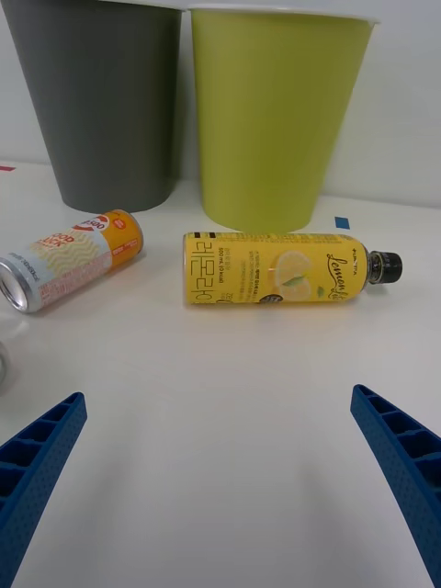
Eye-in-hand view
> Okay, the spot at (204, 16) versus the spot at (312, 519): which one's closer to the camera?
Pretty sure it's the spot at (312, 519).
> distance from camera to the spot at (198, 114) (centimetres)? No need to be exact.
Roughly 43 cm.
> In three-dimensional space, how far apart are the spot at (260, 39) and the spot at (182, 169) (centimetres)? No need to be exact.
Around 29 cm.
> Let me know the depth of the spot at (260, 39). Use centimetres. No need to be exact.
The spot at (260, 39) sits about 32 cm away.
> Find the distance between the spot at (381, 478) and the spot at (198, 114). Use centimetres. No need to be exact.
41 cm
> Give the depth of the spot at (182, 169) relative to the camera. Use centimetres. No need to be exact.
Around 60 cm.
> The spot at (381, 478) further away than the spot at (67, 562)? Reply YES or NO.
YES.
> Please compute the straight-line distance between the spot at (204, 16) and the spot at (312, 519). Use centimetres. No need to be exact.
Close to 42 cm.
